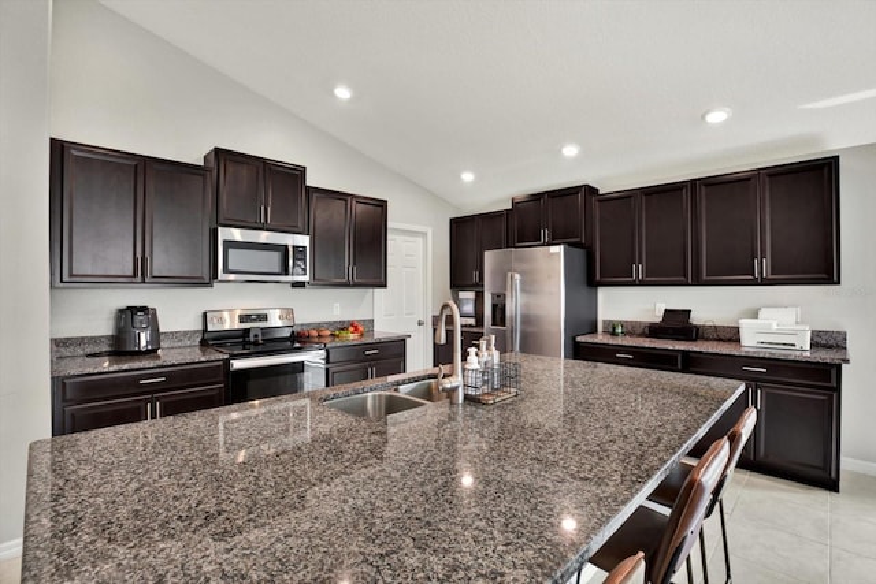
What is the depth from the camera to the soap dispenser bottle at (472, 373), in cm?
169.5
